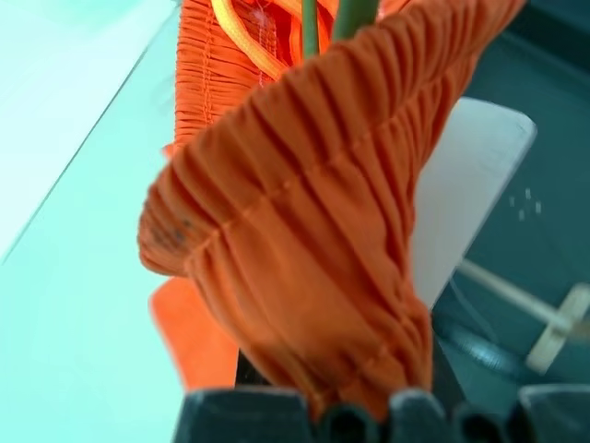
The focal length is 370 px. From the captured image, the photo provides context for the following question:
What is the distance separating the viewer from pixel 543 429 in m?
0.050

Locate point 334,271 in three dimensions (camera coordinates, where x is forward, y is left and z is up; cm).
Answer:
(9.2, -1.1, -1.3)

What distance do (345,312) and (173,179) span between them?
0.056 m

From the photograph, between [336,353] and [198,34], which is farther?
[198,34]

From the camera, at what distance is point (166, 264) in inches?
4.50

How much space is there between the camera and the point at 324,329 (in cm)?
8.7

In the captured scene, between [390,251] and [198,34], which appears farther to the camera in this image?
[198,34]

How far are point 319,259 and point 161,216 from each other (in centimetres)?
4.6

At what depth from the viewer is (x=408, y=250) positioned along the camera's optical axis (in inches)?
4.29

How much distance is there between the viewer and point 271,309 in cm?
9.0

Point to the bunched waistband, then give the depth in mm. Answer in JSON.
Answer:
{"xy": [305, 232], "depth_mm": 94}

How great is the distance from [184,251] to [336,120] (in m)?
0.056

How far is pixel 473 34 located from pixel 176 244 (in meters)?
0.112

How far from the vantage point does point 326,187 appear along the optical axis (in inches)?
3.80

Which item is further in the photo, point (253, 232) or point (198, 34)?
point (198, 34)

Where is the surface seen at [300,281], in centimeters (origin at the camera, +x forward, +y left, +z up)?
(9.0, -0.3, -1.5)

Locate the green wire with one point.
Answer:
(354, 14)

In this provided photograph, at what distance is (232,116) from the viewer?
9.6cm

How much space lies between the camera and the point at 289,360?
87 millimetres
